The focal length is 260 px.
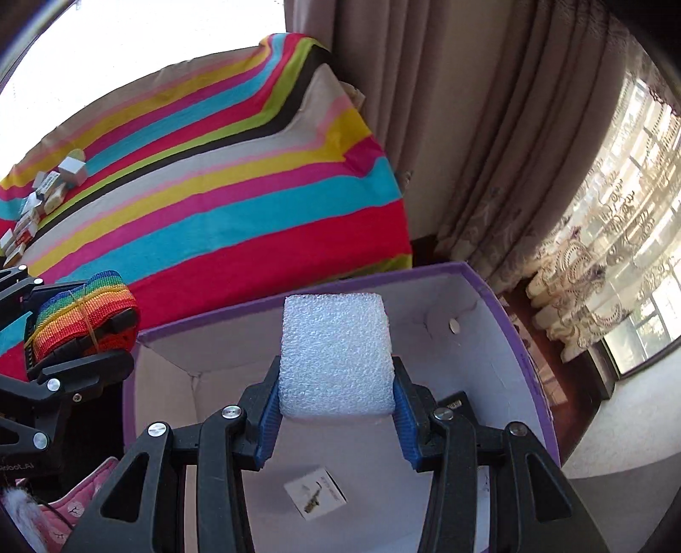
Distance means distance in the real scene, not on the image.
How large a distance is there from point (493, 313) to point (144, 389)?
1.031ft

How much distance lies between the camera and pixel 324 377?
0.298 ft

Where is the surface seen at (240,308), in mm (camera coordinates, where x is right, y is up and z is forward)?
(-76, -13, 194)

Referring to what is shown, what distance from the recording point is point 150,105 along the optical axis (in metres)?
0.355

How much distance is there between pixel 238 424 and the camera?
0.068 metres

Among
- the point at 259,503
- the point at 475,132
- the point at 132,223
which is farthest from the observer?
the point at 475,132

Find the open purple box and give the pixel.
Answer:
(515,336)

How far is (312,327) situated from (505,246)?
86.2 centimetres

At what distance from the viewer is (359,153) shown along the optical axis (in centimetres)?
28.4

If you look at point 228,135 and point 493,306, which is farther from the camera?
point 228,135

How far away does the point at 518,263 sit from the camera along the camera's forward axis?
2.391ft

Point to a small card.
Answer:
(315, 491)

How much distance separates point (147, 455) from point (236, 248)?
0.199 meters

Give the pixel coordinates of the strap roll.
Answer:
(81, 319)

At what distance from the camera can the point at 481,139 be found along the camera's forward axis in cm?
60.4

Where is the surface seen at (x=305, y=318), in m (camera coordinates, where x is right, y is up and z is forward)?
(-0.013, -0.011, 0.105)

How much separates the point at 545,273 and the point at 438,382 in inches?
33.43

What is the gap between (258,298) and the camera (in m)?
0.213

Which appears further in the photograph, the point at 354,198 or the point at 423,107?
the point at 423,107

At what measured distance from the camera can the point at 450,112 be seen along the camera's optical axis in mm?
521

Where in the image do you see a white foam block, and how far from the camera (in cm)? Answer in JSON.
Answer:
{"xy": [336, 353], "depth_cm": 9.6}
